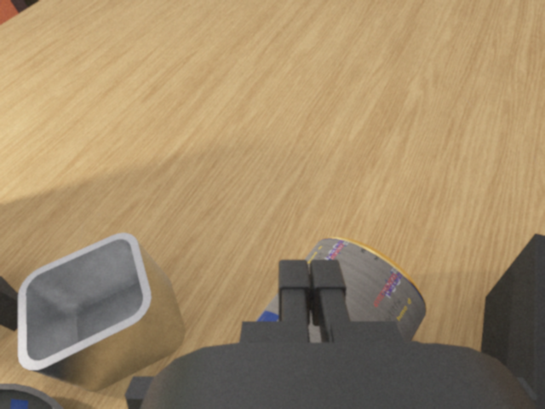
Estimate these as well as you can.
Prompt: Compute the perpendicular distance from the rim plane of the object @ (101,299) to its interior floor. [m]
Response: 0.055 meters

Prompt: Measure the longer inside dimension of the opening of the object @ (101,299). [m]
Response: 0.068 meters

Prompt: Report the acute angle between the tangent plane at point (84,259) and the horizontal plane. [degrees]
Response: 89 deg

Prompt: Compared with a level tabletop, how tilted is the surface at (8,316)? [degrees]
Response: 90 deg

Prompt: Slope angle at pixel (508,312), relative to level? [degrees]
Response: 90 deg

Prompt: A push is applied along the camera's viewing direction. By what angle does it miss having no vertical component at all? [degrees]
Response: 52 deg

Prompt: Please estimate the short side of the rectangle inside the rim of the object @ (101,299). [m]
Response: 0.058 meters

